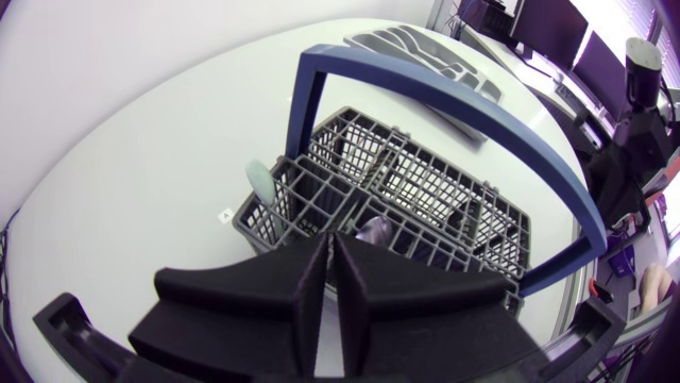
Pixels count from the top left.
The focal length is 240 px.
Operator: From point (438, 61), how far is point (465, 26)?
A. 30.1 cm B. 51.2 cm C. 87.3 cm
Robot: C
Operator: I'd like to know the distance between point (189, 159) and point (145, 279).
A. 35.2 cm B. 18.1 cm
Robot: B
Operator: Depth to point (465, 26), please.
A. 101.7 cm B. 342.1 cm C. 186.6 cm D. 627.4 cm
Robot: A
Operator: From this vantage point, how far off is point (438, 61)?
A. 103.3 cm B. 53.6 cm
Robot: B
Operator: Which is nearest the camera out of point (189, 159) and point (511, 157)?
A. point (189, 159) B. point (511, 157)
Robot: A
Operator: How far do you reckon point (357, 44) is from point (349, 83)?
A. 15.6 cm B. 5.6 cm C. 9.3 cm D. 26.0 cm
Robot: C
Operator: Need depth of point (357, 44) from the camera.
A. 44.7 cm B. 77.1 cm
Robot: A
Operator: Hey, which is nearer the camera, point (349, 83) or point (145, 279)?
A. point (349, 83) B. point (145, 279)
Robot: B
